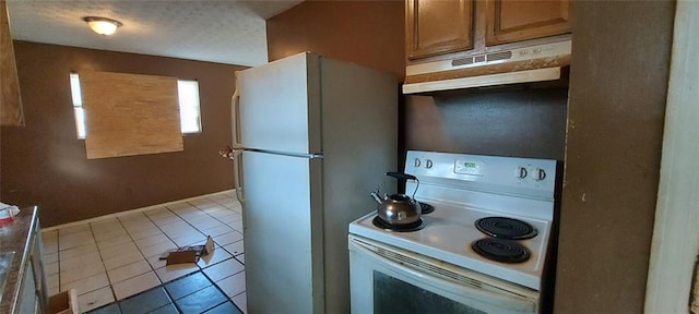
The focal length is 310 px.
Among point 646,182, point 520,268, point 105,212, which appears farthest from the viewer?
point 105,212

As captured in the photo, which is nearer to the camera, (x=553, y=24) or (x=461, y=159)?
(x=553, y=24)

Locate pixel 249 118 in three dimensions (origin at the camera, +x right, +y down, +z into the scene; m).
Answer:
(-0.57, -0.22, 1.76)

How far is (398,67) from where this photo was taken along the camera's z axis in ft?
6.45

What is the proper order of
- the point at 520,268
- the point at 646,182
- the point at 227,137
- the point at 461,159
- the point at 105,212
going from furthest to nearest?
the point at 227,137 > the point at 105,212 > the point at 461,159 > the point at 520,268 > the point at 646,182

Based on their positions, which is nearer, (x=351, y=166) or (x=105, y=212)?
(x=351, y=166)

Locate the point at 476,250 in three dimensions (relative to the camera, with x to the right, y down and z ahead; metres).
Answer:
(0.45, 0.33, 1.09)

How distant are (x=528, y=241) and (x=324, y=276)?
915 millimetres

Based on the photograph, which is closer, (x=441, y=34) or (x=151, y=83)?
(x=441, y=34)

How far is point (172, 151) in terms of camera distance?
15.1ft

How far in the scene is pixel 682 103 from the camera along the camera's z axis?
1.25ft

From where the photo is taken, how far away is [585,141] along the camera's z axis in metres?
0.48

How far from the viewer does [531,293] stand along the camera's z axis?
3.00 ft

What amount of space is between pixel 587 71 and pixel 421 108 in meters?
1.44

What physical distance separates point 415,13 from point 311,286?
1400mm

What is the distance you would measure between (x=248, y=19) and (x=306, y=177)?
2110 mm

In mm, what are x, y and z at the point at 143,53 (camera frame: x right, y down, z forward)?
(-2801, -1404, 4180)

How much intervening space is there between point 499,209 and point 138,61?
4.74m

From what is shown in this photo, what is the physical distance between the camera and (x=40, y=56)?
3.49 m

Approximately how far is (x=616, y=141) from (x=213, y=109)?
17.4 ft

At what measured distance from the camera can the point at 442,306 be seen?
3.55 ft

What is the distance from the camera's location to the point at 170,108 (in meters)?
4.50

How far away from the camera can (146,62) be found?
4.24 metres
